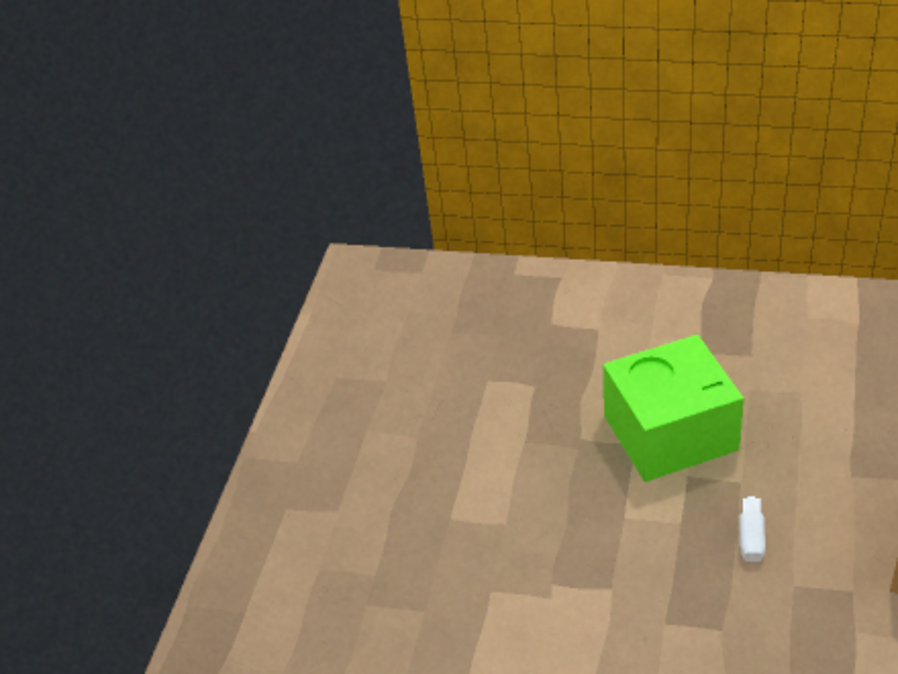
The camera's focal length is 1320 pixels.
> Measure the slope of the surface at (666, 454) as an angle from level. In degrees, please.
90
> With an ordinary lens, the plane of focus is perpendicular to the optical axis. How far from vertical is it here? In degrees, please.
42
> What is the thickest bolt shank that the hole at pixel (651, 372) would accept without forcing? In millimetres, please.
31
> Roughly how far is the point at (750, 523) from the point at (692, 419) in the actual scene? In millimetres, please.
81
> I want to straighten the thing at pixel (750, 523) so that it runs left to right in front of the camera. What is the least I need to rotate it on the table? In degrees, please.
83
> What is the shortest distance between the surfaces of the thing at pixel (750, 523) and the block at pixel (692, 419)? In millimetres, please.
48
